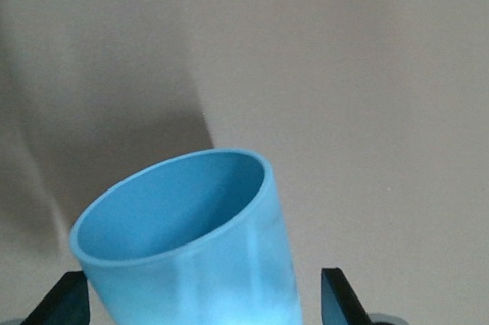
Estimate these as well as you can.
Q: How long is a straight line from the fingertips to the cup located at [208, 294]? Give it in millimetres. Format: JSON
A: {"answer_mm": 41}
